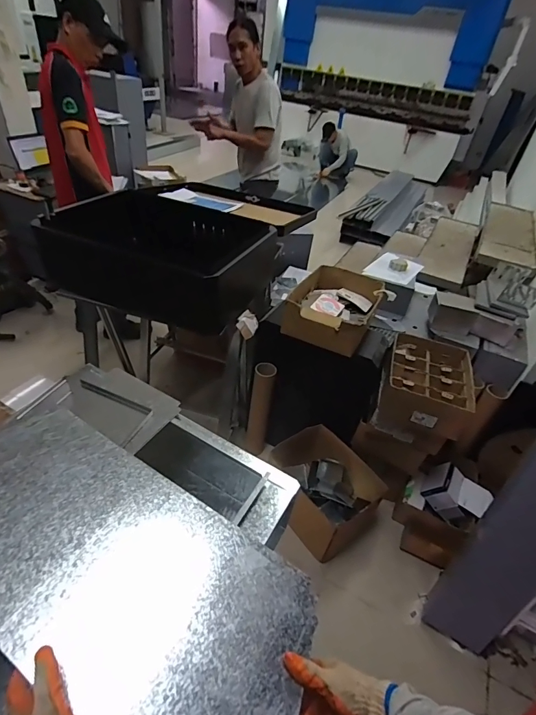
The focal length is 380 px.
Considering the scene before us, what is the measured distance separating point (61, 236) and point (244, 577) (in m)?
1.285

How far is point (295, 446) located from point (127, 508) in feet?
3.318

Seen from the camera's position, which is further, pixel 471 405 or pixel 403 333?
pixel 403 333

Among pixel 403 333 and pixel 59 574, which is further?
pixel 403 333

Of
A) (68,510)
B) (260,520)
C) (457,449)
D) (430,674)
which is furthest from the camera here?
(457,449)

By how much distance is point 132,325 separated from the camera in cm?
198.8

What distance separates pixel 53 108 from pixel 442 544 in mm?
2413

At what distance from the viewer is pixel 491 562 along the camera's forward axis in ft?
4.940

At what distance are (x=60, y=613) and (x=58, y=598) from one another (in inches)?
0.81

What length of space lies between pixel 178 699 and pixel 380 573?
1204mm

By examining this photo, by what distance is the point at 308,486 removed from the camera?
5.183 feet

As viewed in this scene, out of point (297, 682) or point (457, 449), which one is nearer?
point (297, 682)

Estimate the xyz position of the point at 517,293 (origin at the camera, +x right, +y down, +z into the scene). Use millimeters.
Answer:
(1039, -262, 1614)

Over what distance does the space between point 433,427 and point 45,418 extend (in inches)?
48.92

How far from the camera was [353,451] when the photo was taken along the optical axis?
157.0cm

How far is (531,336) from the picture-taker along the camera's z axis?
161.8 cm

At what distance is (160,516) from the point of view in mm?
659

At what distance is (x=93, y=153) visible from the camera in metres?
1.751

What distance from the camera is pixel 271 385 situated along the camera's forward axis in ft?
5.380

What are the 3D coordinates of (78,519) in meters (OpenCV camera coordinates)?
(-0.318, 0.272, 0.623)

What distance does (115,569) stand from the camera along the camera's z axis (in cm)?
58.5

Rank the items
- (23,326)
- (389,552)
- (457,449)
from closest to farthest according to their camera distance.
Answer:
(389,552), (457,449), (23,326)

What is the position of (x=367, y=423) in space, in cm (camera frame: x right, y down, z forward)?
(39.1, 26.1, 149.3)
